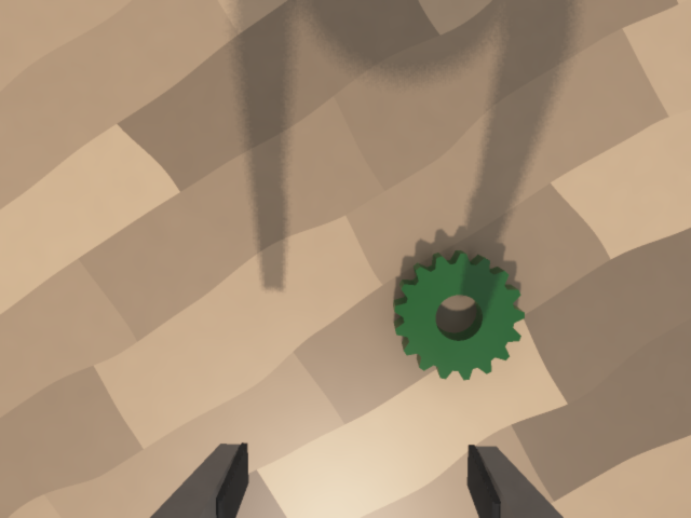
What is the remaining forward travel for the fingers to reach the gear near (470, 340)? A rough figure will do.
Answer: 4 centimeters.
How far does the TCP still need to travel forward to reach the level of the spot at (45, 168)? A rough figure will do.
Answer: 6 centimeters.
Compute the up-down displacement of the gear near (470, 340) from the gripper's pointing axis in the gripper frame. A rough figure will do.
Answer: Up: 2 centimeters.
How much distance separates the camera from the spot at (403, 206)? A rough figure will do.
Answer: 19 centimeters.
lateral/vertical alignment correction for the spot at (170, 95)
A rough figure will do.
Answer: Left: 7 centimeters, then up: 11 centimeters.
